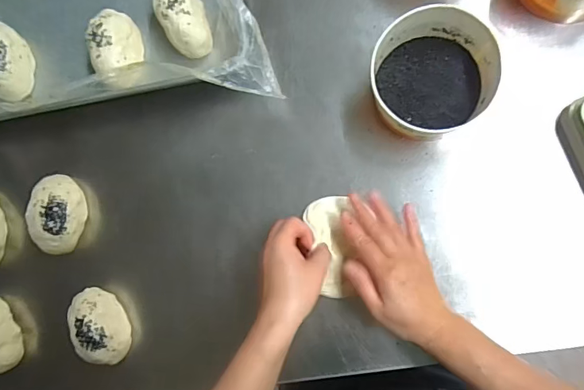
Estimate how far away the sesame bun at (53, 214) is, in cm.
52.4
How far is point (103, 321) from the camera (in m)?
0.49
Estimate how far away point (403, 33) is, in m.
0.44
